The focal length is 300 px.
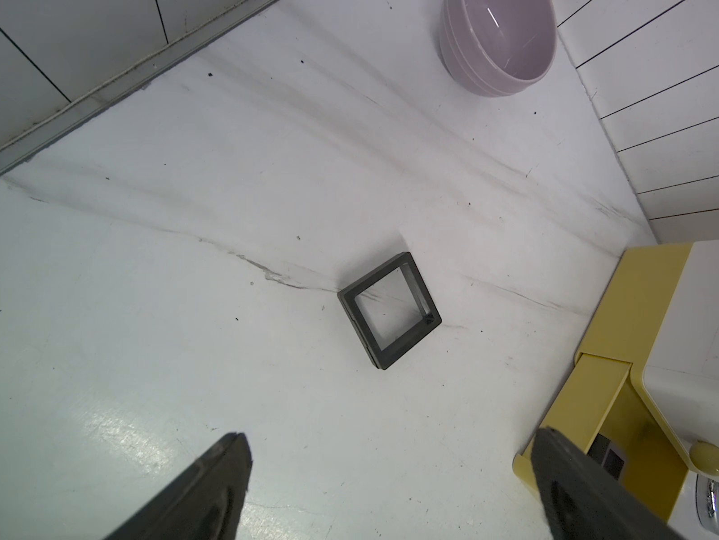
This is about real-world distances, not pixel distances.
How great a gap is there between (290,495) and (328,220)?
20.3cm

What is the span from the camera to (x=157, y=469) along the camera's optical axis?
8.14 inches

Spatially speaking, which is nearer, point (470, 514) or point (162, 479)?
point (162, 479)

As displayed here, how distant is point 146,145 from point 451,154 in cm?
24.9

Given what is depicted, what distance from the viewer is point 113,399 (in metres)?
0.199

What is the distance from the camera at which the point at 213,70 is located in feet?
0.725

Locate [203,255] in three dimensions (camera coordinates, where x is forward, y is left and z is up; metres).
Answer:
(0.217, 0.106, 0.009)

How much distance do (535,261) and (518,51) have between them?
0.206 m

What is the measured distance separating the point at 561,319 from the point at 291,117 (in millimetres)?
365

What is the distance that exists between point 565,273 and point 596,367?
108 millimetres

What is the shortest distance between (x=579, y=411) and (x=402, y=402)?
0.207 meters

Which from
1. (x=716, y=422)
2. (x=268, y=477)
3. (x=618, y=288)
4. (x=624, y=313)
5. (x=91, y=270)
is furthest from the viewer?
(x=618, y=288)

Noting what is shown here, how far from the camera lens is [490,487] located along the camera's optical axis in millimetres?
312

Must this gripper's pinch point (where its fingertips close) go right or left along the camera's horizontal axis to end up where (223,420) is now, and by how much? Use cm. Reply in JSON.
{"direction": "left", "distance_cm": 10.2}

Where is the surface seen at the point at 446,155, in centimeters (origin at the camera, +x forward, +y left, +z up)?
(29.4, -8.8, 10.6)

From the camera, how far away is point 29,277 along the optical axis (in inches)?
7.32

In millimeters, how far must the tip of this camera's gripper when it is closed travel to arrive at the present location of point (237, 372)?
161

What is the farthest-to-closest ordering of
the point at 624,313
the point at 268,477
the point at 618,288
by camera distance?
1. the point at 618,288
2. the point at 624,313
3. the point at 268,477

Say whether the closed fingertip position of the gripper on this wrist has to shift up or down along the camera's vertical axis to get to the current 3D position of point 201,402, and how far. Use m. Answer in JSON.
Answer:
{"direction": "down", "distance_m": 0.034}

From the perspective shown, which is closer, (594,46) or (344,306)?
(344,306)

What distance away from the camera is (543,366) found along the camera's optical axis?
13.55 inches

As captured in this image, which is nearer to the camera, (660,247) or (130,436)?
(130,436)

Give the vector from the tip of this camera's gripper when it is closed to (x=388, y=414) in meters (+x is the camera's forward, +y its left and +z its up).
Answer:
(0.173, -0.019, -0.069)

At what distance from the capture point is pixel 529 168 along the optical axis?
0.339 meters

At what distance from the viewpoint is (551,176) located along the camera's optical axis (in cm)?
35.3

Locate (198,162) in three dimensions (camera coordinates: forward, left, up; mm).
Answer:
(217, 109, 69)

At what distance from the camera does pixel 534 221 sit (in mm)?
341
